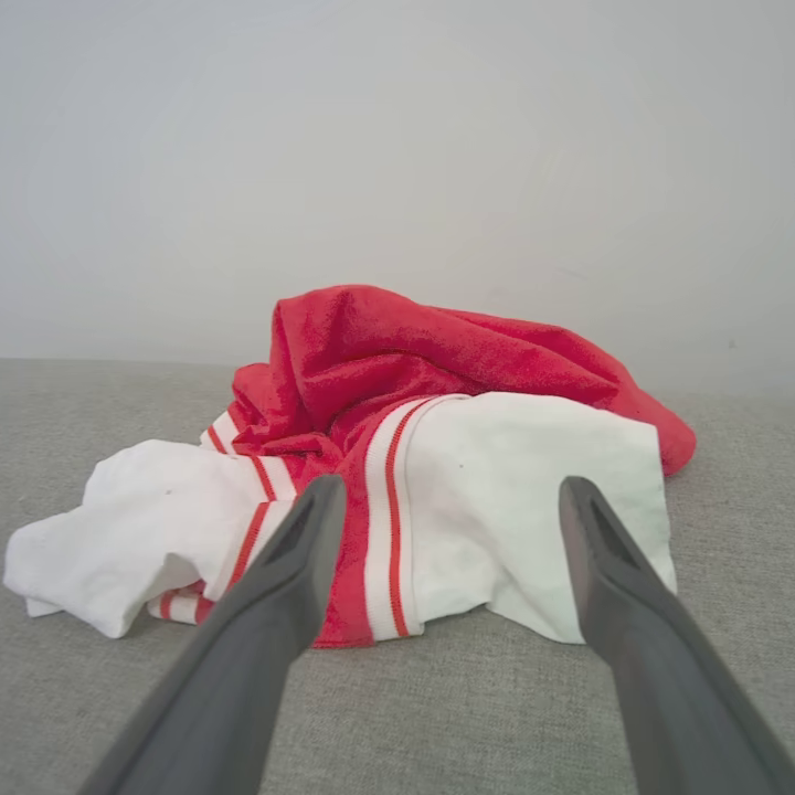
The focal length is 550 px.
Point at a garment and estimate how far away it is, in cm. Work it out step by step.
Position in the image: (443, 404)
Edge pixels: (343, 645), (360, 288)
Size in pixels = sqrt((360 - 343)^2 + (645 - 288)^2) = 357 px
Physical size ≈ 14.1 cm
Distance from the camera = focal length * physical size / size in pixels = 550 * 14.1 / 357 = 21.7 cm
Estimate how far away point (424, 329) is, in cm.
23.9
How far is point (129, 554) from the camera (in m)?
0.210
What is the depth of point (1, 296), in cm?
67.0
